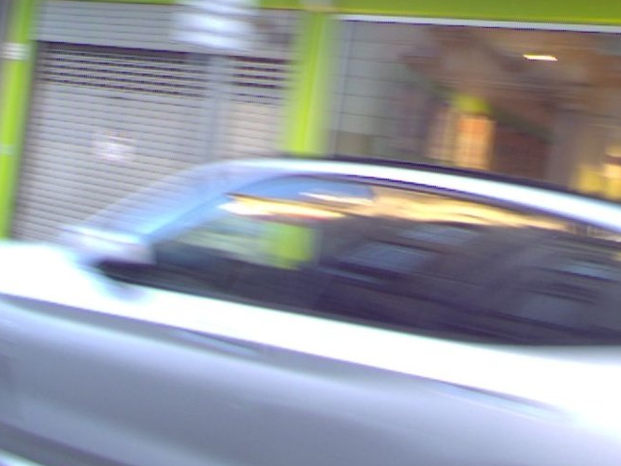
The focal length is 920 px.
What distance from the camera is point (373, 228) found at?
3.06m

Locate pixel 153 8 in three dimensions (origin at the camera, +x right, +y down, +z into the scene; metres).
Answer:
(-1.68, -2.33, 9.92)

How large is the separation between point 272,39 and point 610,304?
22.2ft

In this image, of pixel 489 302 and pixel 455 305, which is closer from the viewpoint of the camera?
pixel 489 302

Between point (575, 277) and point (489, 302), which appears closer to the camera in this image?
point (575, 277)

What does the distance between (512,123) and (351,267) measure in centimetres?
954

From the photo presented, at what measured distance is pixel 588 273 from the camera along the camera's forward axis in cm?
272

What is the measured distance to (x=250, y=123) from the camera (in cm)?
923

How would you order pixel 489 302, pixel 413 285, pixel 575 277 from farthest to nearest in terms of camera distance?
pixel 489 302 → pixel 413 285 → pixel 575 277

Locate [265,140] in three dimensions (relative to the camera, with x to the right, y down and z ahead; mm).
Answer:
(-436, -878, 9125)

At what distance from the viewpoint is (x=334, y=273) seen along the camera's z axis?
3.04 meters

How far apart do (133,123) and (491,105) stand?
14.5 ft

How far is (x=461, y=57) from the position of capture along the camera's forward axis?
10.5 m

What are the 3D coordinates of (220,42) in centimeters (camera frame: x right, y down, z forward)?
(-63, -129, 646)

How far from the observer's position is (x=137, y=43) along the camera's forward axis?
1005cm

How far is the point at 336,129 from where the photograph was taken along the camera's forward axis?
29.4ft

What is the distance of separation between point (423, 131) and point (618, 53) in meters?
2.77

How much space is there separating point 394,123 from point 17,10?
4933 millimetres

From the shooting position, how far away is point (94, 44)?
1039 cm

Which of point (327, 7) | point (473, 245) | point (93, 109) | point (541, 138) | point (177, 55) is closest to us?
point (473, 245)

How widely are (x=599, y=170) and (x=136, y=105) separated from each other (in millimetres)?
8859

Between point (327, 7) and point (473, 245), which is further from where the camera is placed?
point (327, 7)

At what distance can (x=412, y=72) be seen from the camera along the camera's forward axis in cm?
951
